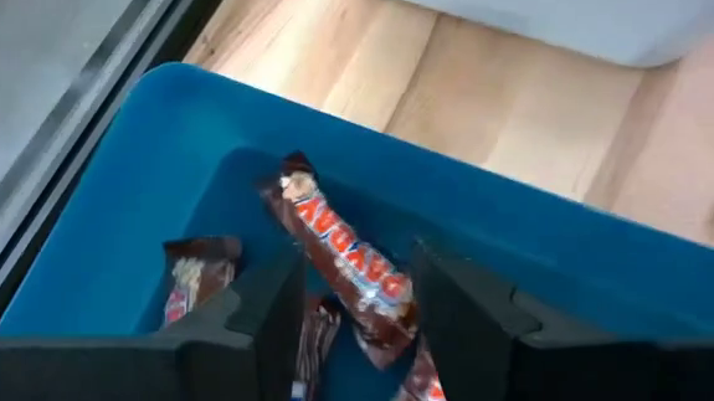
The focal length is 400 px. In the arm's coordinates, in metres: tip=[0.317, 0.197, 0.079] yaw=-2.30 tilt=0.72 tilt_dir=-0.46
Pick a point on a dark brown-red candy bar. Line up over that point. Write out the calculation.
Dark brown-red candy bar: pixel (373, 288)
Where the gripper would land: (379, 272)
Gap right in the picture ≈ -0.002 m
Gap up in the picture ≈ -0.006 m
Picture right, in the arm's axes = (cos(yaw), sin(yaw)) = (cos(-2.30), sin(-2.30)) = (-0.666, -0.746)
Picture up, in the arm's axes = (-sin(yaw), cos(yaw)) = (0.746, -0.666)
Move = gap right * picture right + gap up * picture up = -0.002 * (-0.666, -0.746) + (-0.006) * (0.746, -0.666) = (-0.003, 0.005) m
Goal = tip + move = (0.317, 0.197) + (-0.003, 0.005) = (0.314, 0.202) m
Length of the move = sqrt((-0.003)^2 + 0.005^2) = 0.006 m
Lined up to begin with (within 0.02 m)? 0.006 < 0.02, so yes
